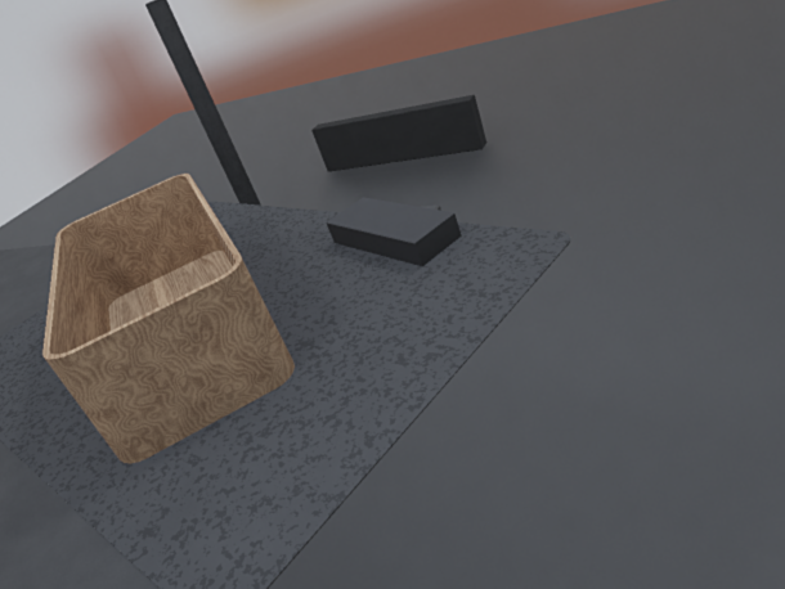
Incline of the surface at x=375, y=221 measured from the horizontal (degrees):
0°
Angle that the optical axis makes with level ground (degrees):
31°
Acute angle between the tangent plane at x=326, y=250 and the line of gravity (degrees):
90°
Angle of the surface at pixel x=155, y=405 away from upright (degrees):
0°
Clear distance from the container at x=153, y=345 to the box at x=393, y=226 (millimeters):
87 millimeters
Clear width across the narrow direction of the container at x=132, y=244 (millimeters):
123 millimeters
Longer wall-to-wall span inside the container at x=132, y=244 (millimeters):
268 millimeters
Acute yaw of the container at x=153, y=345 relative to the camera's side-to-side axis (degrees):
65°
